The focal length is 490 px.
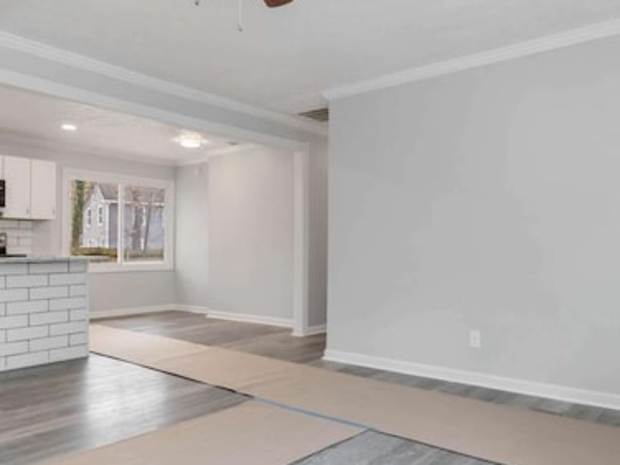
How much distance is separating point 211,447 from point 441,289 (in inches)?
87.3

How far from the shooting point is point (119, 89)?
4286mm

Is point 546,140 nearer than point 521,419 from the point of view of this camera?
No

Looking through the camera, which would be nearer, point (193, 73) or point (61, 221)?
point (193, 73)

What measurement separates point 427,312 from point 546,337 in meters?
0.96

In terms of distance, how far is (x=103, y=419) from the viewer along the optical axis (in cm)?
304

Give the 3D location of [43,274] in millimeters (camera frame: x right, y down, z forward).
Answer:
(-2381, 392, 4581)

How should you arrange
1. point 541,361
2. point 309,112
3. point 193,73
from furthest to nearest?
point 309,112 > point 193,73 > point 541,361

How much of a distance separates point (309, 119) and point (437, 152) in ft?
7.29

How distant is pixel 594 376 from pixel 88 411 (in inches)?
132

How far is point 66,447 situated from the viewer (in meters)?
2.62

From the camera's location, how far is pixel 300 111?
548cm

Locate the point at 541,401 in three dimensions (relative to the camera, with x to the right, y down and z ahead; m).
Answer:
(1.62, 1.18, 3.25)

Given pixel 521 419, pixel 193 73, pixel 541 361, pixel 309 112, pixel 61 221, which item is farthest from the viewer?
pixel 61 221

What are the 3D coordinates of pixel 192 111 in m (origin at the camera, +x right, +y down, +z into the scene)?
(-1.09, -1.13, 4.81)

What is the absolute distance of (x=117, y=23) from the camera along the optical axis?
11.4 ft

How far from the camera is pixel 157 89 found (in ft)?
14.9

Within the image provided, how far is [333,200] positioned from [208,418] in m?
2.42

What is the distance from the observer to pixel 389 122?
4344 mm

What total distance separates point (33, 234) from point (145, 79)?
3700 millimetres

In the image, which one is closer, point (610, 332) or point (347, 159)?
point (610, 332)

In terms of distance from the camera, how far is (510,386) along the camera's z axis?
3503 mm

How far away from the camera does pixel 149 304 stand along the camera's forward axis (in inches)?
319
